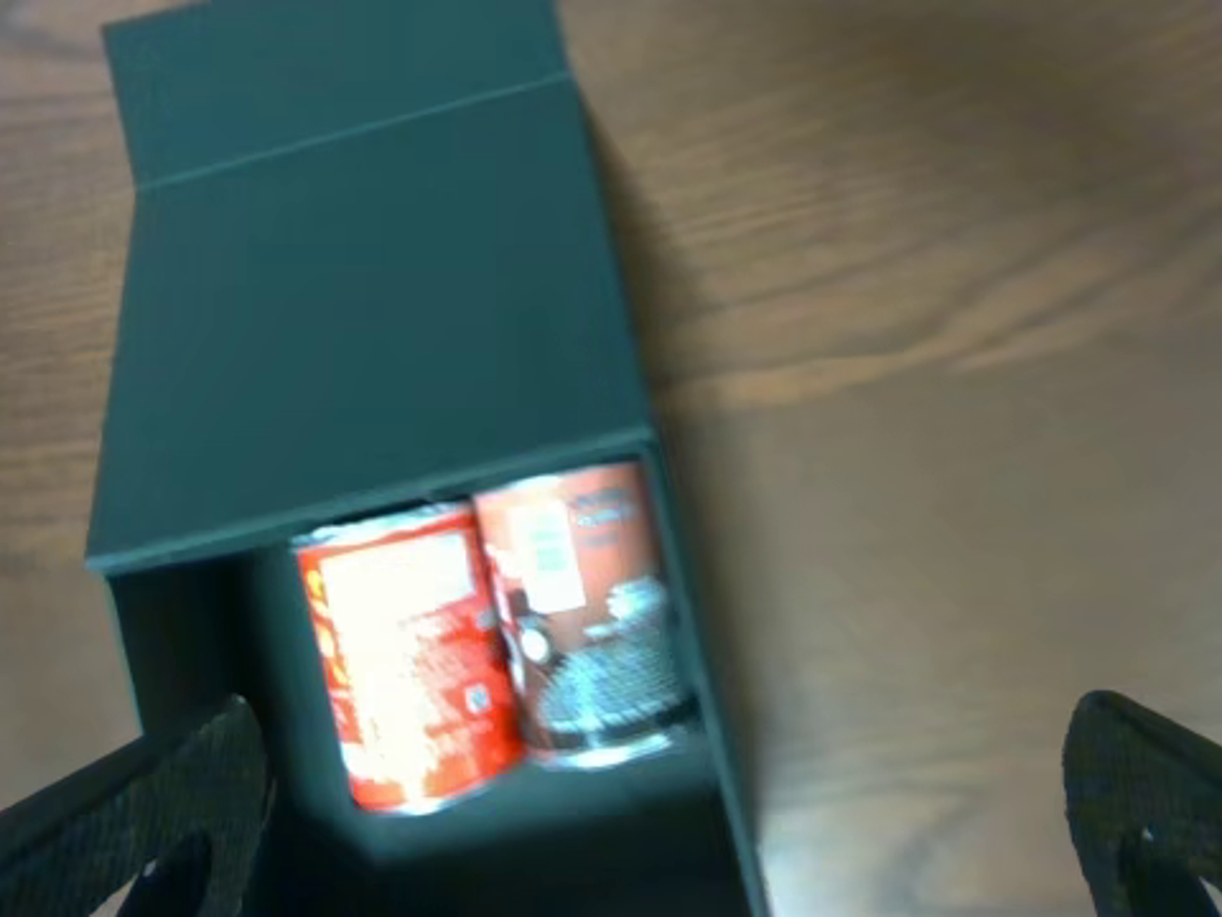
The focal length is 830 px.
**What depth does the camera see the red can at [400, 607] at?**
289 mm

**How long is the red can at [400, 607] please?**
101 mm

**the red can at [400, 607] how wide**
63 mm

